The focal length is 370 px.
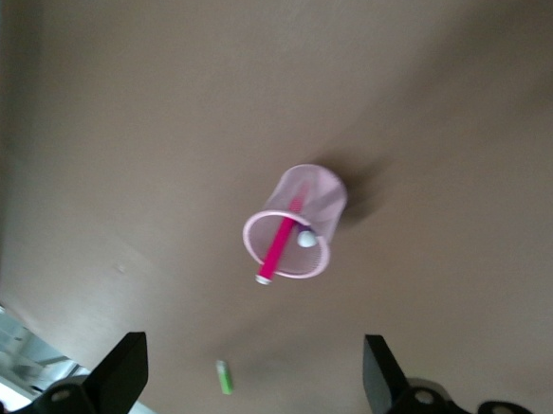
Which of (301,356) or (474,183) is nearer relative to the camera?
(474,183)

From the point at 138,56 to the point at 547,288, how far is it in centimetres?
53.2

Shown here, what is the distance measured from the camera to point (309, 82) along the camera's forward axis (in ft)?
1.192

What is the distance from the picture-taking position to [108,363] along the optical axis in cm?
12.5

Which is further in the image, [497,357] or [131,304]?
[131,304]

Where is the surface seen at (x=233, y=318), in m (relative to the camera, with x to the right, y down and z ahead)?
(-0.079, 0.208, 0.680)

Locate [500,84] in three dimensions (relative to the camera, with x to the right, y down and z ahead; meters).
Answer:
(0.189, -0.103, 0.305)

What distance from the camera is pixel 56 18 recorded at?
426 millimetres

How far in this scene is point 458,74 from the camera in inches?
12.25

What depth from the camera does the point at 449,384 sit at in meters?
0.572

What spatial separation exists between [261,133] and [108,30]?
0.670ft

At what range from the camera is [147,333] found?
2.809ft

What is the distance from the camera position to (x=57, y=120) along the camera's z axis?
20.87 inches

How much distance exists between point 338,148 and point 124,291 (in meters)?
0.590

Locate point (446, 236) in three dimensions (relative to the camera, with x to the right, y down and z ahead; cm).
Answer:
(19.3, 3.3, 41.2)

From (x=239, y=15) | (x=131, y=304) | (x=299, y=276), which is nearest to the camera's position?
(x=239, y=15)

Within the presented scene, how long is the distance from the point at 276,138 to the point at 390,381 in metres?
0.333

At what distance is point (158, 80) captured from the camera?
42.6 centimetres

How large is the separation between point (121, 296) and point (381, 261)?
0.580 meters

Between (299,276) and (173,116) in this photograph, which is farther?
(173,116)

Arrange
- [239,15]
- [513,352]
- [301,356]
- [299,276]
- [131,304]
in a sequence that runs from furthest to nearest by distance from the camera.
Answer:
1. [131,304]
2. [301,356]
3. [513,352]
4. [299,276]
5. [239,15]

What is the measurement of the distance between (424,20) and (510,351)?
43.8 cm

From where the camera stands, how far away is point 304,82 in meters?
0.365
